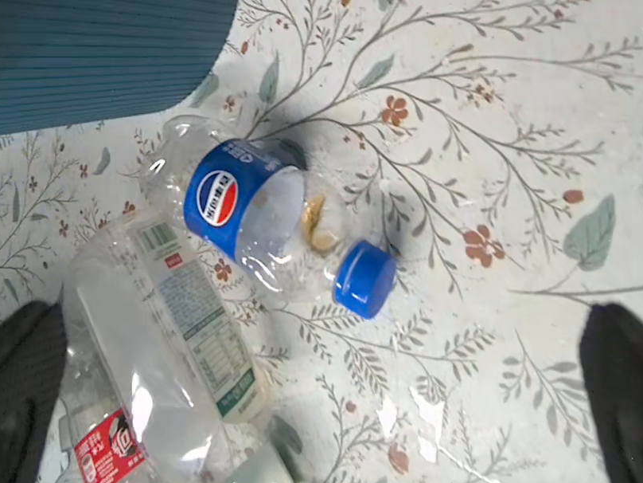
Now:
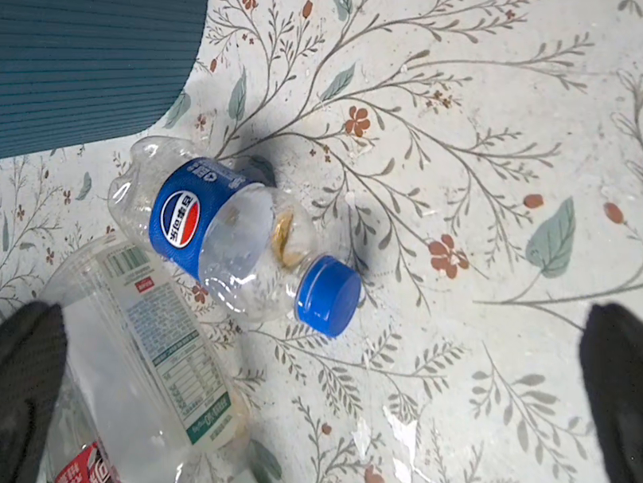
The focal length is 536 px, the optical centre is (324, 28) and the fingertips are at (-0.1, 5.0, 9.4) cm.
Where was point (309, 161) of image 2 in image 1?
[342, 147]
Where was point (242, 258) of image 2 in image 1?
[282, 239]
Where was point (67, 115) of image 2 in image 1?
[97, 91]
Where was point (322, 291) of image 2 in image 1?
[361, 274]
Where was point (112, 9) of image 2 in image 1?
out of view
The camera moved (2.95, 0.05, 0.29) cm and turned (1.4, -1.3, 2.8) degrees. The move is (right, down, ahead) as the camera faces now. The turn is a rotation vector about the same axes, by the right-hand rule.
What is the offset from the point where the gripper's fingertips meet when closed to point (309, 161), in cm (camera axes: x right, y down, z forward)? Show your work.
Match in image 1: (342, 147)
Lens distortion: small
Without the rotation = (342, 147) rotated by (-1.4, 1.3, -2.8) degrees = (360, 160)
Parallax in x = 360 - 309 = 51 px
Pixels from centre = 360 - 324 = 36 px
Depth = (focal length * move right - pixels from centre * move ahead) / parallax = (536 * 2.95 - 36 * 0.29) / 51 = (1581.2 - 10.44) / 51 = 1570.76 / 51 = 30.8 cm
Right of the camera ~ -0.9 cm
Down from the camera ~ 7.2 cm
Offset = (right, down, depth) - fingertips = (-0.9, 7.2, 30.8) - (-0.1, 5.0, 9.4) = (-0.8, 2.2, 21.4) cm
Between the fingers? no
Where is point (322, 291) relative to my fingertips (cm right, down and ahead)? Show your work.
Match in image 1: (361, 274)
Lens distortion: small
Without the rotation = (361, 274) rotated by (-1.4, 1.3, -2.8) degrees = (386, 288)
Parallax in x = 386 - 322 = 64 px
Pixels from centre = 386 - 324 = 62 px
Depth = (focal length * move right - pixels from centre * move ahead) / parallax = (536 * 2.95 - 62 * 0.29) / 64 = (1581.2 - 17.98) / 64 = 1563.22 / 64 = 24.4 cm
Right of the camera ~ -0.1 cm
Down from the camera ~ 11.2 cm
Offset = (right, down, depth) - fingertips = (-0.1, 11.2, 24.4) - (-0.1, 5.0, 9.4) = (0.0, 6.2, 15.0) cm
Between the fingers? no
